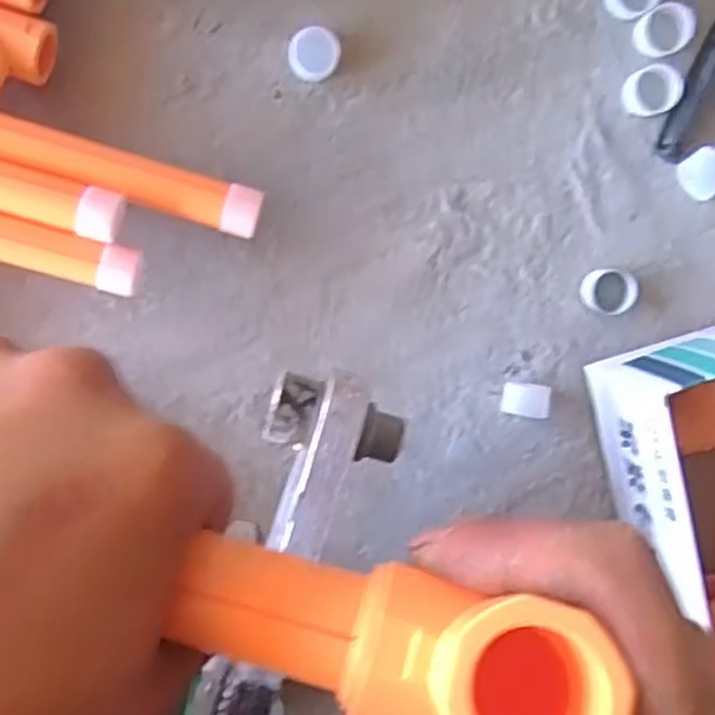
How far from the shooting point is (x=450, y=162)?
0.494 meters

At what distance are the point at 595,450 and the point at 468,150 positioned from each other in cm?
20.7

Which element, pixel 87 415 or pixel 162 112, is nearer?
pixel 87 415

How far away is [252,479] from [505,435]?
16.5cm

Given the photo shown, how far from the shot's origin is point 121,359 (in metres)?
0.494

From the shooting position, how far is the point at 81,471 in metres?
0.150

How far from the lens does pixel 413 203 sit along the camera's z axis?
49.7cm

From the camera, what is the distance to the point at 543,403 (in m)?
0.502

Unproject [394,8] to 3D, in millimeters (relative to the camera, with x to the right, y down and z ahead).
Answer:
(21, -203, 474)

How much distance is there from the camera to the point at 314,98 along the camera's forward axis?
0.481 m

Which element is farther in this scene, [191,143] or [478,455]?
[478,455]

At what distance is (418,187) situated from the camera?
49.5cm

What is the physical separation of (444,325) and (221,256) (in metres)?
0.145

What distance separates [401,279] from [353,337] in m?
0.047

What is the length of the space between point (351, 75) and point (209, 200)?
0.119 metres

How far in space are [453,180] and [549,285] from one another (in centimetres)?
9.0

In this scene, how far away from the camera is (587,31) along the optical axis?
1.594ft

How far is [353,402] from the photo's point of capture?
38.8 centimetres

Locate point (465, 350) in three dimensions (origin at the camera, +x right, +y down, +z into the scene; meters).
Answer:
(0.068, -0.005, 0.515)

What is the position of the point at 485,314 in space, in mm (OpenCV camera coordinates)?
(80, -27, 511)

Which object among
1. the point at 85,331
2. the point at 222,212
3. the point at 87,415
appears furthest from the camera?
the point at 85,331

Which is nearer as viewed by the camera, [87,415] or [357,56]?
[87,415]

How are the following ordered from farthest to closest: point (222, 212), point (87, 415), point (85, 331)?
point (85, 331) → point (222, 212) → point (87, 415)
